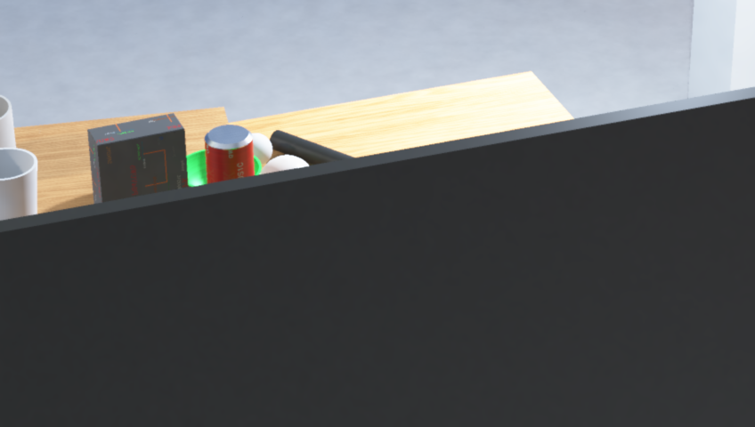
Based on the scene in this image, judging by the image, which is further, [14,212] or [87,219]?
[14,212]

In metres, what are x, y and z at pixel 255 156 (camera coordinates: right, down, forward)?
(-0.144, -0.068, 2.632)

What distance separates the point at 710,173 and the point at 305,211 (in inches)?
16.17

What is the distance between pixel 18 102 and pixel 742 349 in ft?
8.017

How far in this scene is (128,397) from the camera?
6.740ft

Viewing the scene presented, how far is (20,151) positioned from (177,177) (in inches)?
8.32

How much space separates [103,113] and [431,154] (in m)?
2.429

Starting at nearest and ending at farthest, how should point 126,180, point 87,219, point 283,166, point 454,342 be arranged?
point 87,219, point 454,342, point 126,180, point 283,166

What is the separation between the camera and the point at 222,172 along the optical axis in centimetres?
243.9

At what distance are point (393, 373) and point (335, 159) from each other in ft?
1.755

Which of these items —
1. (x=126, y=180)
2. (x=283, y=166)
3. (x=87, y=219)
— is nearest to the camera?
(x=87, y=219)

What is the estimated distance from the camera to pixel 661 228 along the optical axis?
7.102 ft

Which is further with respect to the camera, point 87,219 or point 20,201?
point 20,201

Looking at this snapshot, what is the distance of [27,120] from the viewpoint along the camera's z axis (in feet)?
14.330

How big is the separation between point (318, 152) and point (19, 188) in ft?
1.285

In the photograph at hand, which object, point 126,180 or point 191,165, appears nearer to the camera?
point 126,180

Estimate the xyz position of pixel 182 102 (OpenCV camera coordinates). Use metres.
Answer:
(-0.388, -0.220, 4.424)

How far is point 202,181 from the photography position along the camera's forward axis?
2613mm

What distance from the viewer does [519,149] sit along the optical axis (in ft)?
6.775

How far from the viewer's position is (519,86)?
2.831 meters

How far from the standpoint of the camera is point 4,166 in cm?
247.3

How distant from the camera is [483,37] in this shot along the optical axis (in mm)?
4659

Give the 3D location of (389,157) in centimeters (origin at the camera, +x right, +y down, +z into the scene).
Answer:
(1.1, -5.1, 203.3)
